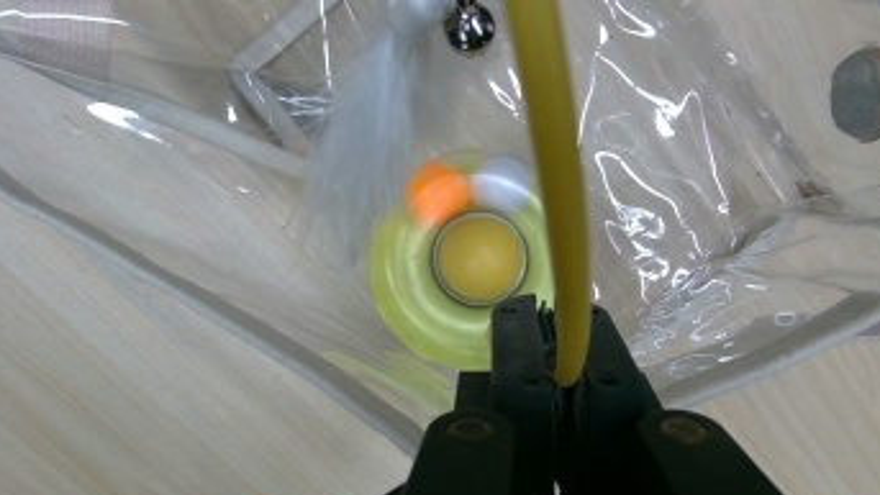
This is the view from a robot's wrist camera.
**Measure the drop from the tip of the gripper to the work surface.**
19.1 centimeters

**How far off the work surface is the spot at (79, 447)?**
0.0 centimeters

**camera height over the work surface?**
29.6 centimeters

